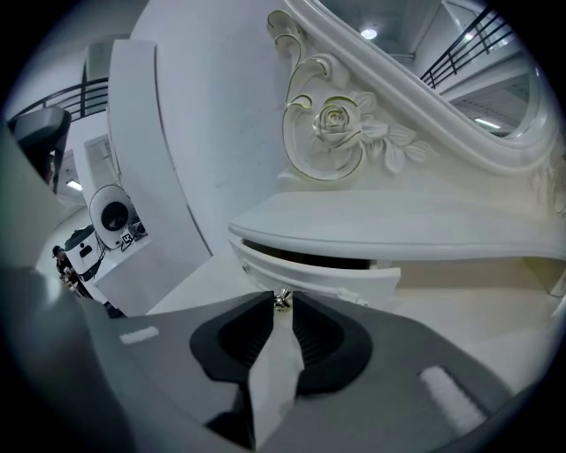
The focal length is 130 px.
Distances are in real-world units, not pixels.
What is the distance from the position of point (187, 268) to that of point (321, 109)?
87.4 centimetres

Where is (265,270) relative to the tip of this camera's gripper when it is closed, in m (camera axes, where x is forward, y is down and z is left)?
(0.019, -0.009, 0.010)

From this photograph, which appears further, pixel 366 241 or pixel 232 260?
pixel 232 260

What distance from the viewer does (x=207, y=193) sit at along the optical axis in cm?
47.0

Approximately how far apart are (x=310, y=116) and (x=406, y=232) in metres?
0.178

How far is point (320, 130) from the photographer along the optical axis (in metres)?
0.145

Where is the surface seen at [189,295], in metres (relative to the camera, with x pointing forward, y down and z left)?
(0.185, 0.121, 0.160)

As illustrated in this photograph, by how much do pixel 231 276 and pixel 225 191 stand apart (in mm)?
297

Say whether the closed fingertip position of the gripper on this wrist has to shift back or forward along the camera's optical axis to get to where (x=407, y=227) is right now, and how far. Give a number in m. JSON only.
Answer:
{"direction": "back", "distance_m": 0.024}

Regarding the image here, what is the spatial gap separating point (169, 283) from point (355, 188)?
883 mm

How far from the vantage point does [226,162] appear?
343 millimetres

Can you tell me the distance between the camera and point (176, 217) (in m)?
0.570

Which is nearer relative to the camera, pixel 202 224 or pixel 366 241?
pixel 366 241

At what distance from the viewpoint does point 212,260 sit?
0.838 feet

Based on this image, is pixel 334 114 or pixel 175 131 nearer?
pixel 334 114

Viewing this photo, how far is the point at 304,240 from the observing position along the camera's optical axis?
4.02 inches

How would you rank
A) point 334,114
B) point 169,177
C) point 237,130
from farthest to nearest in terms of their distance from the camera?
1. point 169,177
2. point 237,130
3. point 334,114

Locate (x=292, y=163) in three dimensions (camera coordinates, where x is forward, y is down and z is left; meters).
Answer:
(0.197, -0.097, -0.014)

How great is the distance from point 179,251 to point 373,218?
0.814 metres

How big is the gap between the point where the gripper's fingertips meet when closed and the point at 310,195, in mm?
136

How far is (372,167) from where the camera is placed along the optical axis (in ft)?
0.485

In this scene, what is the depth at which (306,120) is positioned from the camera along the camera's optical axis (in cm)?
15.5

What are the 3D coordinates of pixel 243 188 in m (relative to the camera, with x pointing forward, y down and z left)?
(0.359, -0.102, 0.111)

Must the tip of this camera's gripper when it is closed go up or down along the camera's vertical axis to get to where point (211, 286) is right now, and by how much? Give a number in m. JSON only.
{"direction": "down", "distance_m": 0.050}

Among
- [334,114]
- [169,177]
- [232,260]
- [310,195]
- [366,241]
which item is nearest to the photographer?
[366,241]

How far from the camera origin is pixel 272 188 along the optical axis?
30.8 centimetres

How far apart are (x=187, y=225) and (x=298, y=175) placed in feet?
2.263
